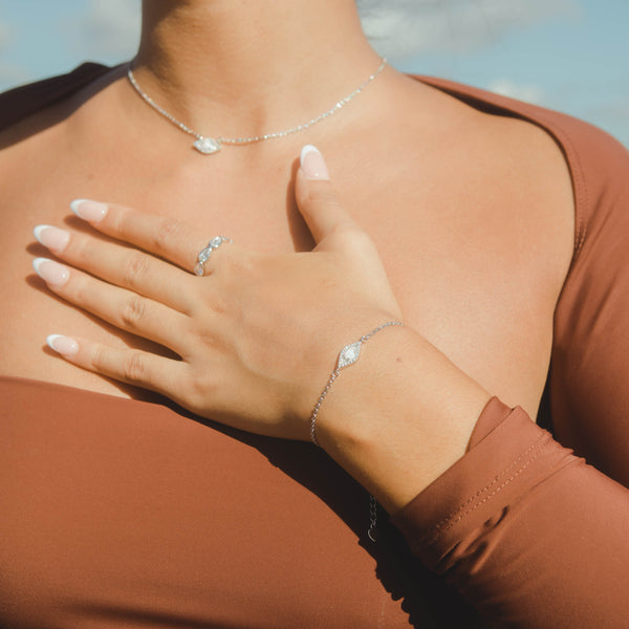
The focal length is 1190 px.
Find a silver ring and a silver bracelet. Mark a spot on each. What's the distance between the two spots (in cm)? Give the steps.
Silver ring: at (208, 253), depth ≈ 55.3 cm
Silver bracelet: at (344, 363), depth ≈ 50.4 cm
Gap across the image ≈ 7.9 cm
Depth gap = 55.3 - 50.4 = 4.9 cm
Distance = √(gap across the image² + depth gap²) = √(7.9² + 4.9²) = 9.3 cm
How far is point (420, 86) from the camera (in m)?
0.65
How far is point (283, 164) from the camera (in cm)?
60.2
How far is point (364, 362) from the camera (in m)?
0.50
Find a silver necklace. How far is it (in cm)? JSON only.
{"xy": [219, 141], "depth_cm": 61.7}
